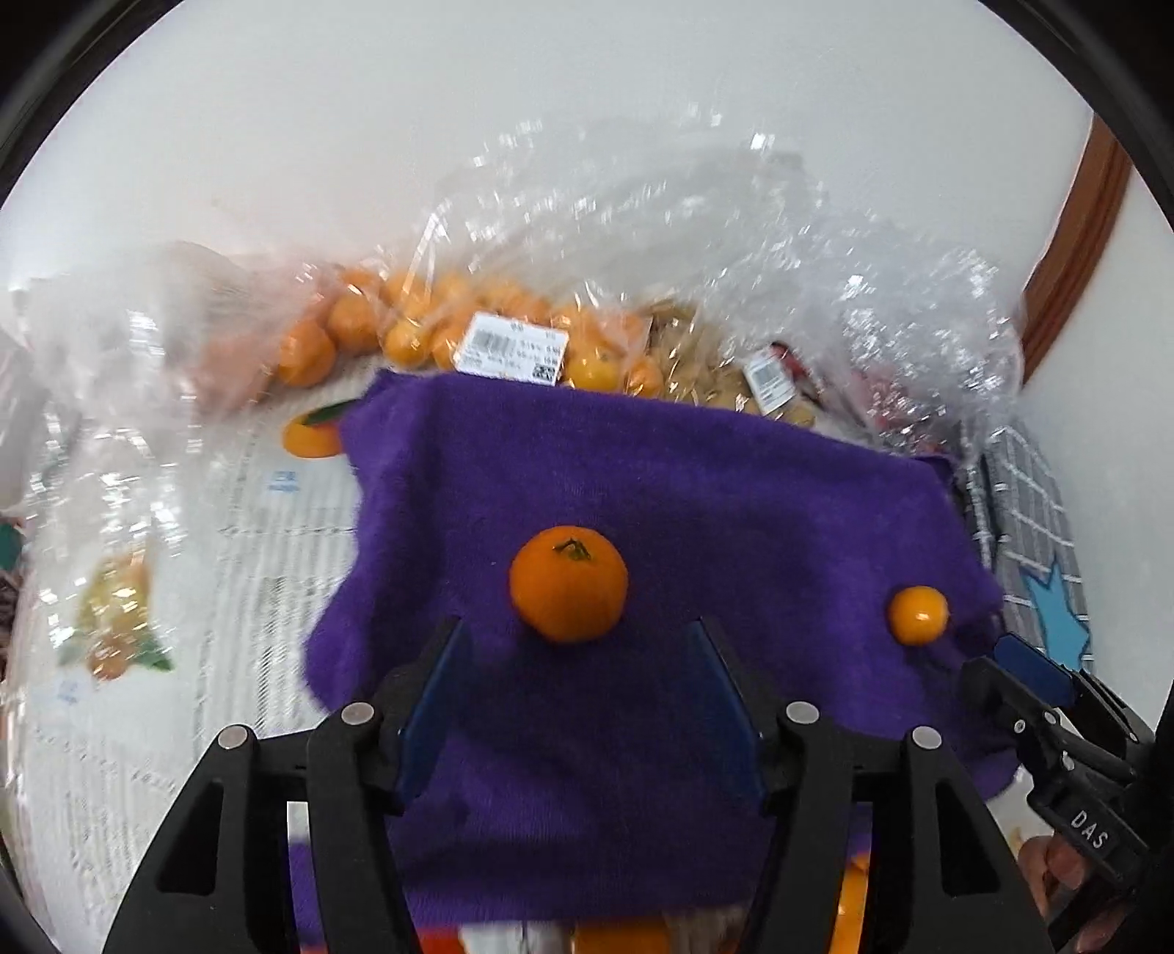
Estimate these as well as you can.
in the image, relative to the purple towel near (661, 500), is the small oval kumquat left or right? right
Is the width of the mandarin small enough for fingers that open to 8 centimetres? yes
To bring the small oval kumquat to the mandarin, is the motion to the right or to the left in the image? left
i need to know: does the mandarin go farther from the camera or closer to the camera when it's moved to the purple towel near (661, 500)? farther
